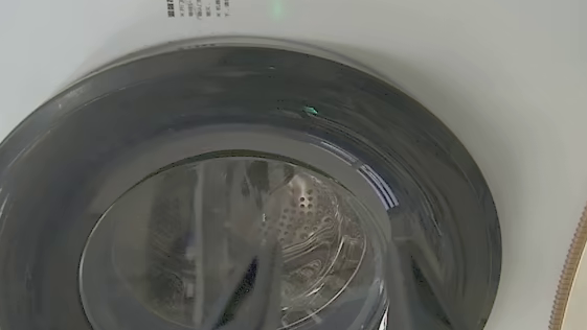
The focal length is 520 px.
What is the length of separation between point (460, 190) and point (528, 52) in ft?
0.398

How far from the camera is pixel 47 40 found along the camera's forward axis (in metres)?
0.365

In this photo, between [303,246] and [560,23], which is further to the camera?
[303,246]

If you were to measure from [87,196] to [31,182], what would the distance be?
4.2cm

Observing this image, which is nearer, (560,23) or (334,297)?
(560,23)

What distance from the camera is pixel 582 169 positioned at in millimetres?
453

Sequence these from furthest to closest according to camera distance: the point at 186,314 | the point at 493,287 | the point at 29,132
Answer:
the point at 186,314 → the point at 493,287 → the point at 29,132

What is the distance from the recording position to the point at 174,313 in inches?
20.79

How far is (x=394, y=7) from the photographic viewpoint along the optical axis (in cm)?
37.3

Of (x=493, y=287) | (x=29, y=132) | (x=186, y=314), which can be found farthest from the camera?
(x=186, y=314)

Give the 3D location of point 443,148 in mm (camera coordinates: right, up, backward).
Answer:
(112, 12, -382)

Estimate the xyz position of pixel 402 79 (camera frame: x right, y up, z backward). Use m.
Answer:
(0.085, 0.066, -0.399)

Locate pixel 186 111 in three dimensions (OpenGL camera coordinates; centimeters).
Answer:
(-7.2, 3.6, -35.6)

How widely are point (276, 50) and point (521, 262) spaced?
1.072ft

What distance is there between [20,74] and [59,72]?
27 millimetres

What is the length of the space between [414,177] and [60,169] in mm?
260

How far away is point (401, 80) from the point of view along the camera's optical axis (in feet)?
1.311

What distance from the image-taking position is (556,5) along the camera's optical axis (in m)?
0.384

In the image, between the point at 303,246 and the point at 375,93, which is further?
the point at 303,246

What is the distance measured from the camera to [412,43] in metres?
0.387

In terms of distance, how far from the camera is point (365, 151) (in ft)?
1.255

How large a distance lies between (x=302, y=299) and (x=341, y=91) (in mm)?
273

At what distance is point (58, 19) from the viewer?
359mm
